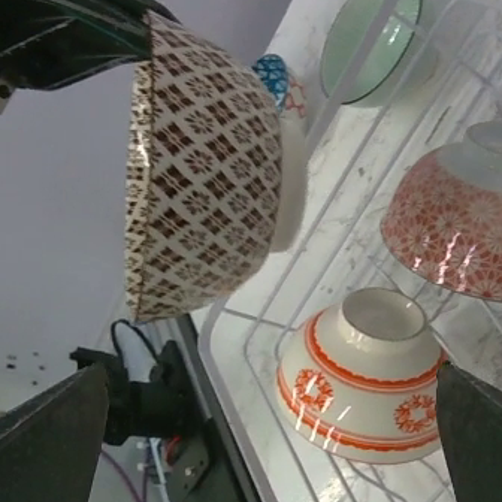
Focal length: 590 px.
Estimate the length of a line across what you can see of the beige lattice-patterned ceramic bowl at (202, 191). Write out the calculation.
Real size ≈ 8.7 cm
Edge pixels: (209, 42), (209, 304)
Size in pixels = 304 - 42 = 262 px
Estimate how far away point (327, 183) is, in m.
0.562
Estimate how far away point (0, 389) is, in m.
0.548
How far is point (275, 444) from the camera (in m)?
0.544
